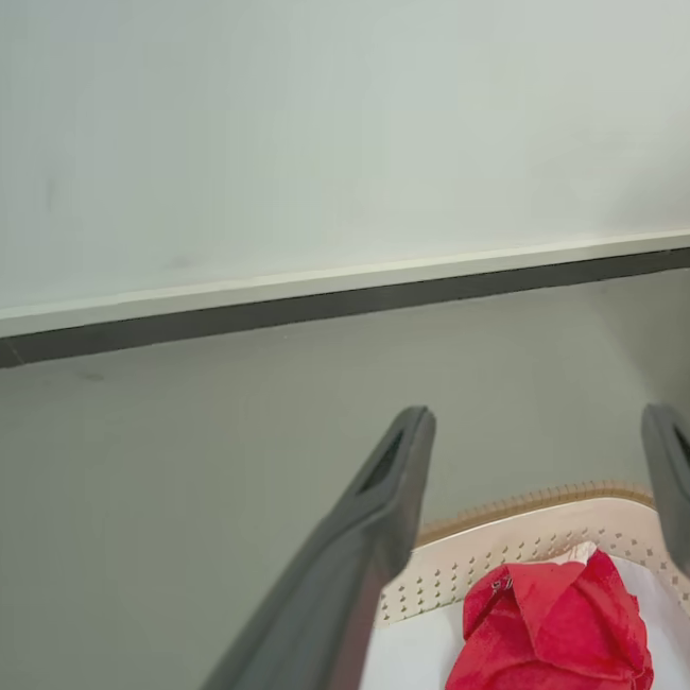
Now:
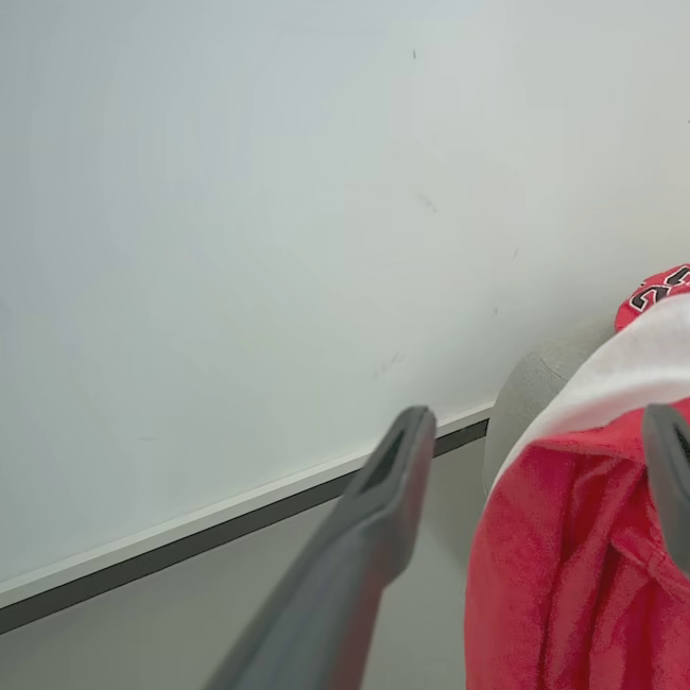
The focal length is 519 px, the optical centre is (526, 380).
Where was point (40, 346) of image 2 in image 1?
[281, 9]
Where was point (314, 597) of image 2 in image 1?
on the gripper
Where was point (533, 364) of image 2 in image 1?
out of view
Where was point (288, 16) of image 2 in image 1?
out of view
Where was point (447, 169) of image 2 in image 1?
out of view
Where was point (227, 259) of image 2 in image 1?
out of view
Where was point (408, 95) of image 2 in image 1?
out of view
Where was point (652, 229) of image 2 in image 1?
out of view
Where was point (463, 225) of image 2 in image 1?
out of view
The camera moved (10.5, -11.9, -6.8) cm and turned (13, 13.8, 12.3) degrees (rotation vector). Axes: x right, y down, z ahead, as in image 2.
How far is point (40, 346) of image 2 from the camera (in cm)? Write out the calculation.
Match in image 1: (281, 9)
Lens distortion: too large to triangulate
Estimated depth ≈ 46.3 cm
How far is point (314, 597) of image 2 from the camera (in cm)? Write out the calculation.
Match in image 1: it moves with the camera, so can't triangulate
Estimated depth ≈ 6.5 cm
